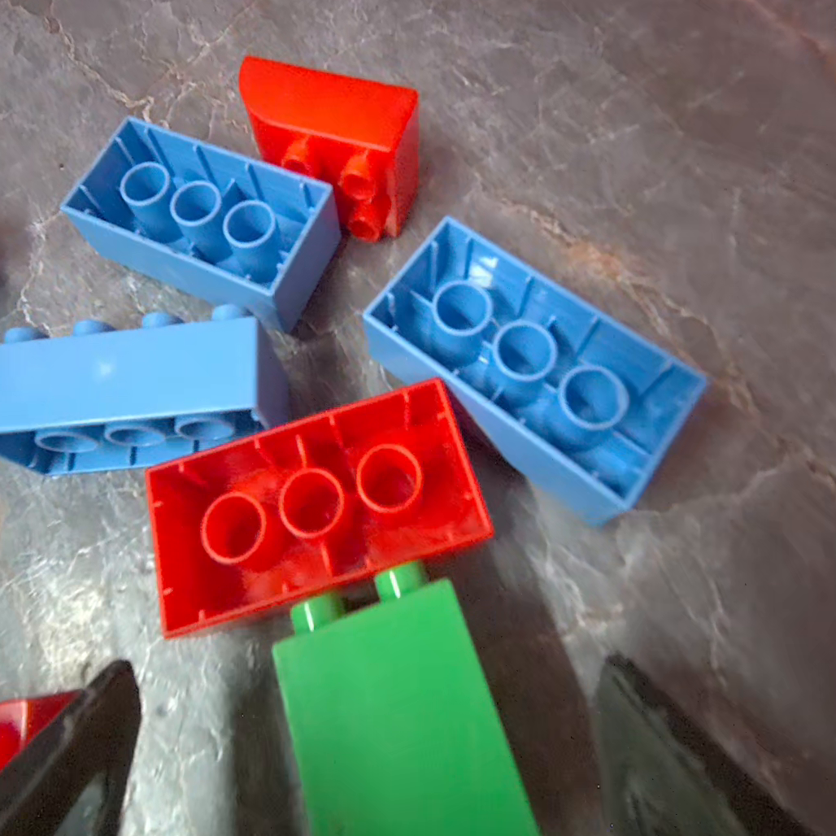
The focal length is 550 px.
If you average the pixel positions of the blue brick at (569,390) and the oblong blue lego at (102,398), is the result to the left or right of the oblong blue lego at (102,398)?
right
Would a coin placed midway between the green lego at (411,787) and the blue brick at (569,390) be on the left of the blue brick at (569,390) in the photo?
yes
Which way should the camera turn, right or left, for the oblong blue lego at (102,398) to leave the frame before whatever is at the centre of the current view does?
right
